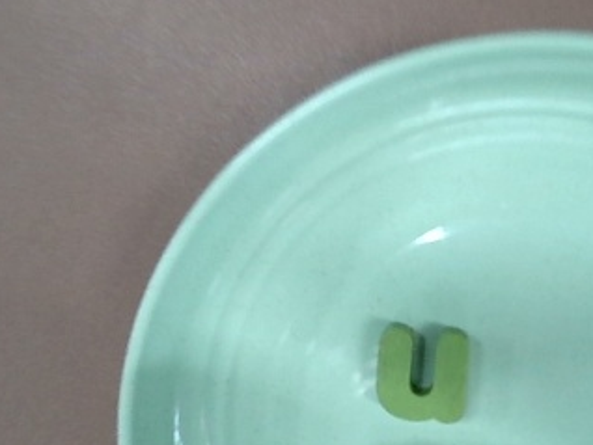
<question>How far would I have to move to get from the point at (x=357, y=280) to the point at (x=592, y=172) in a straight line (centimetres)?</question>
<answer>About 6.6 centimetres.</answer>
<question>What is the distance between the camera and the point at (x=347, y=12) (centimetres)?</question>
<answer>About 19.3 centimetres.</answer>
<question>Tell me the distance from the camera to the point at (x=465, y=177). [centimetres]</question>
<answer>About 18.1 centimetres.</answer>
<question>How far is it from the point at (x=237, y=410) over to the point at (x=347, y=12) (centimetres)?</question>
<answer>About 10.8 centimetres.</answer>
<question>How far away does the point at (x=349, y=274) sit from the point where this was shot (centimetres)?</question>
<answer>About 18.9 centimetres.</answer>
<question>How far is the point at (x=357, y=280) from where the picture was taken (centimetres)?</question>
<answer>About 18.8 centimetres.</answer>
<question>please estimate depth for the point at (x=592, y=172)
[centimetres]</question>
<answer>About 17.5 centimetres.</answer>
